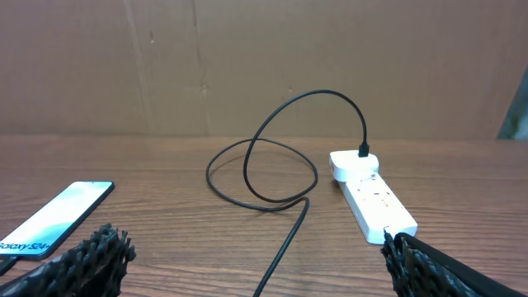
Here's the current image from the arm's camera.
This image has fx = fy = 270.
the phone near (43,232) distance (gripper tips): 393 mm.
